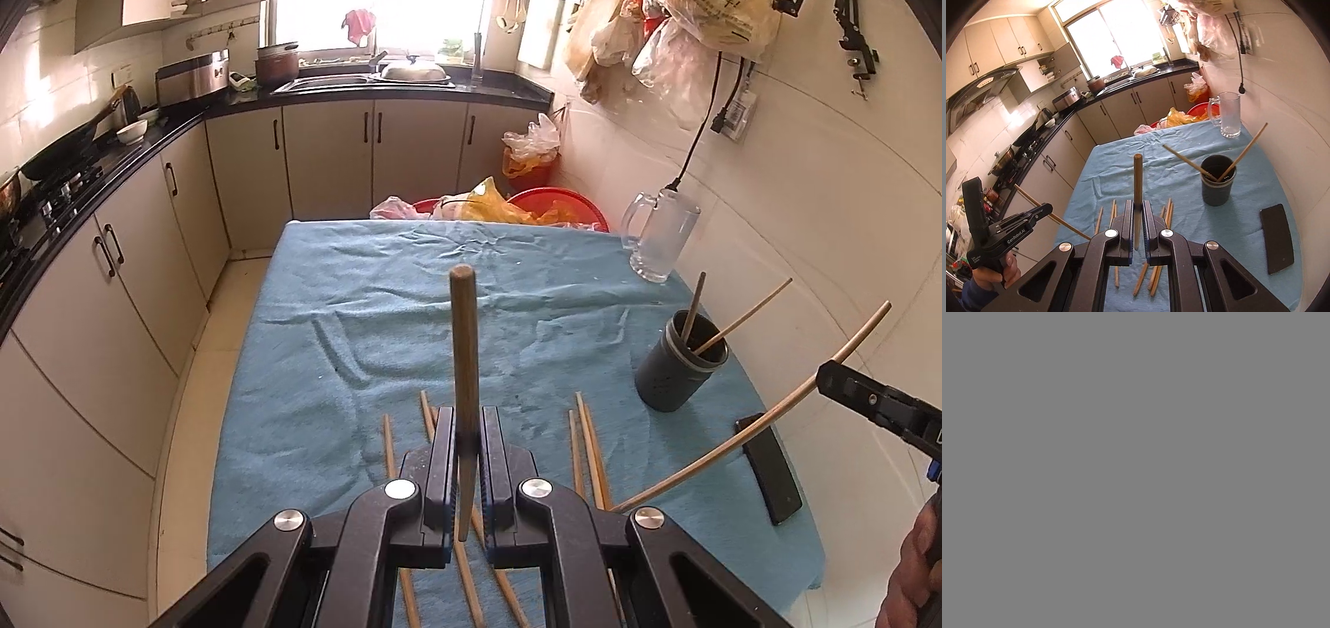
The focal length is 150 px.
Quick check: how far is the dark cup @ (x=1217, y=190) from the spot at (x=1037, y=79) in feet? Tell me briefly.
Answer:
6.5 feet
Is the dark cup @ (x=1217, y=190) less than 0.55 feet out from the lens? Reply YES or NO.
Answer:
NO
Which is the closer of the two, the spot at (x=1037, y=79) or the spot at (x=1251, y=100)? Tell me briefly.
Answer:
The spot at (x=1251, y=100).
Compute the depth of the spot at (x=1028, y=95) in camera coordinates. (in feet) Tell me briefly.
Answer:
3.9 feet or so.
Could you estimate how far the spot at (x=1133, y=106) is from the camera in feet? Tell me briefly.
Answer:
4.9 feet, roughly.
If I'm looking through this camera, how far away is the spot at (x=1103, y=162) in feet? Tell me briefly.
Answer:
2.0 feet, roughly.
